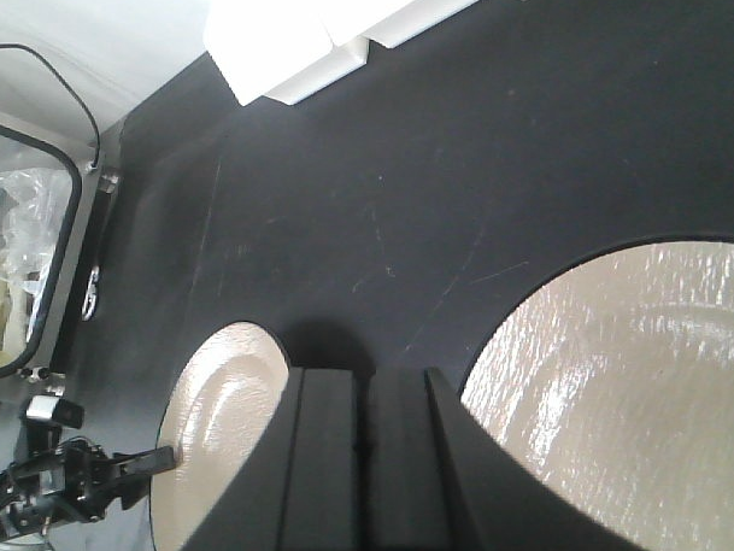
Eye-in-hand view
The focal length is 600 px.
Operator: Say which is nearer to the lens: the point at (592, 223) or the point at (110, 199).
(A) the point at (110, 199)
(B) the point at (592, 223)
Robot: B
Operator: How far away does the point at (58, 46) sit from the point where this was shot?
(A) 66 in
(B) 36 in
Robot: B
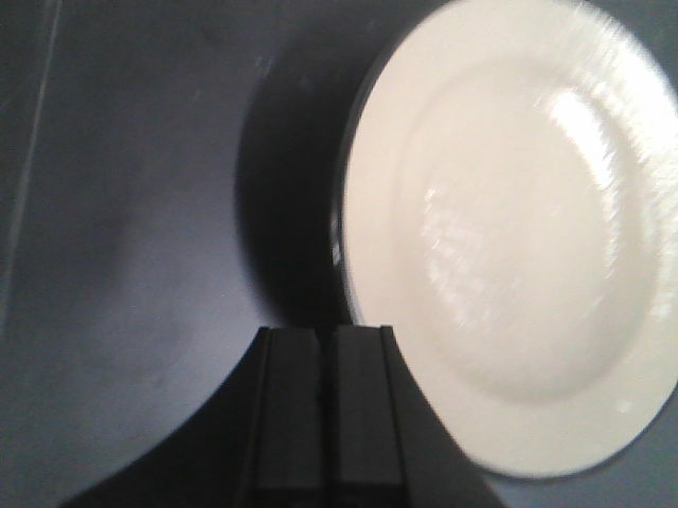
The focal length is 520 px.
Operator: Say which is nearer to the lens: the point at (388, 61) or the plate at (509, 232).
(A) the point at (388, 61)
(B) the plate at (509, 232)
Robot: A
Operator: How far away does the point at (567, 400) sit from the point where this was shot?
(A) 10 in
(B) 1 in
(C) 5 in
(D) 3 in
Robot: A
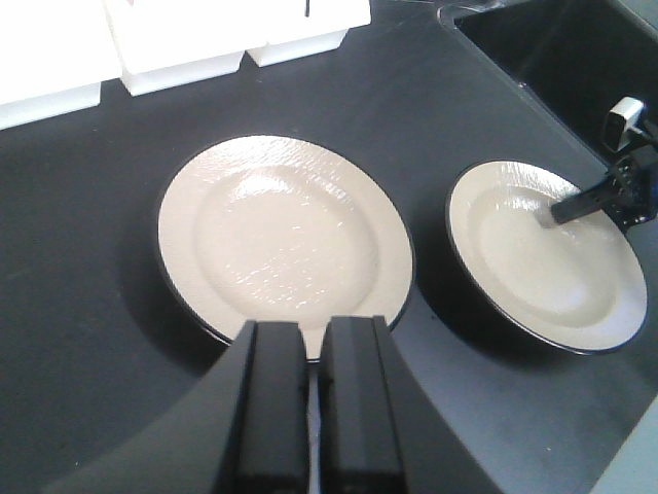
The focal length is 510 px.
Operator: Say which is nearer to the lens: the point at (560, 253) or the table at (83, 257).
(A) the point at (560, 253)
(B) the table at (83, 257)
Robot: B
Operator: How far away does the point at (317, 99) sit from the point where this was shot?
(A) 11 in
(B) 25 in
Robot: B
